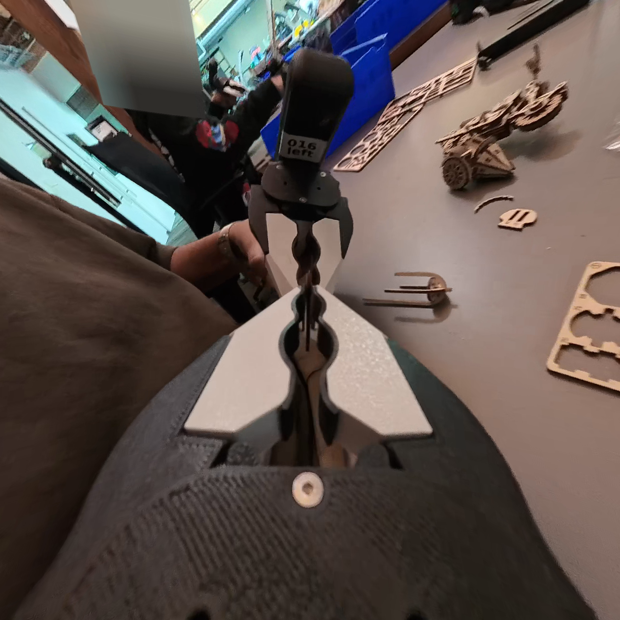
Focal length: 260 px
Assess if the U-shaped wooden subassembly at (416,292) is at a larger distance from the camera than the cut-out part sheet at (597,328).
Yes.
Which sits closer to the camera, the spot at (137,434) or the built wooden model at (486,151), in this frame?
The spot at (137,434).
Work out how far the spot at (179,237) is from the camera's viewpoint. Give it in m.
3.841 m.
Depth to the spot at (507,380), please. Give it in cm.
17.5 cm.
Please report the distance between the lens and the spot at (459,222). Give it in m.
0.277 m.
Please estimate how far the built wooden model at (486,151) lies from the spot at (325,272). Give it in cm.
22.5 cm.
